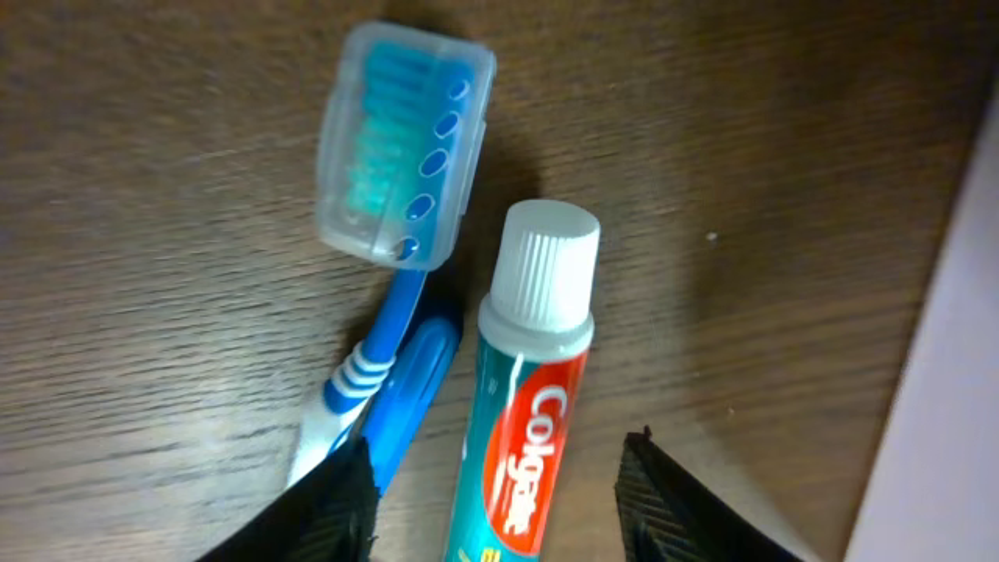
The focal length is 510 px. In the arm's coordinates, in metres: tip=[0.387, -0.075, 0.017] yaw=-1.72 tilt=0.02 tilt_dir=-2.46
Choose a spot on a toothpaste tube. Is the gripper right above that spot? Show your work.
Toothpaste tube: at (523, 430)
Going straight down, the gripper lands at: (496, 443)
Offset right in the picture ~ 0.005 m
Offset up in the picture ~ 0.004 m
Picture right, in the arm's axes = (cos(yaw), sin(yaw)) = (cos(-1.72), sin(-1.72)) = (-0.149, -0.989)
Picture up, in the arm's axes = (-sin(yaw), cos(yaw)) = (0.989, -0.149)
Move = offset right * picture right + offset up * picture up = 0.005 * (-0.149, -0.989) + 0.004 * (0.989, -0.149) = (0.003, -0.006) m
New position = tip + move = (0.387, -0.075) + (0.003, -0.006) = (0.390, -0.081) m
Distance to move = sqrt(0.003**2 + (-0.006)**2) = 0.007 m
Lined up (within 0.02 m)? 0.007 < 0.02, so yes
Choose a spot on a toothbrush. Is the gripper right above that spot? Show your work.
Toothbrush: at (398, 149)
Going straight down, the gripper lands at: (496, 443)
Offset right in the picture ~ -0.016 m
Offset up in the picture ~ 0.056 m
Picture right, in the arm's axes = (cos(yaw), sin(yaw)) = (cos(-1.72), sin(-1.72)) = (-0.149, -0.989)
Picture up, in the arm's axes = (-sin(yaw), cos(yaw)) = (0.989, -0.149)
Move = offset right * picture right + offset up * picture up = -0.016 * (-0.149, -0.989) + 0.056 * (0.989, -0.149) = (0.058, 0.007) m
New position = tip + move = (0.387, -0.075) + (0.058, 0.007) = (0.445, -0.068) m
Distance to move = sqrt(0.058**2 + 0.007**2) = 0.058 m
Lined up (within 0.02 m)? 0.058 >= 0.02, so no
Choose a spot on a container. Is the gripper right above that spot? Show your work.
Container: at (956, 375)
Going straight down, the gripper lands at: (496, 443)
Offset right in the picture ~ 0.109 m
Offset up in the picture ~ 0.001 m
Picture right, in the arm's axes = (cos(yaw), sin(yaw)) = (cos(-1.72), sin(-1.72)) = (-0.149, -0.989)
Picture up, in the arm's axes = (-sin(yaw), cos(yaw)) = (0.989, -0.149)
Move = offset right * picture right + offset up * picture up = 0.109 * (-0.149, -0.989) + 0.001 * (0.989, -0.149) = (-0.015, -0.108) m
New position = tip + move = (0.387, -0.075) + (-0.015, -0.108) = (0.372, -0.183) m
Distance to move = sqrt((-0.015)**2 + (-0.108)**2) = 0.109 m
Lined up (within 0.02 m)? 0.109 >= 0.02, so no
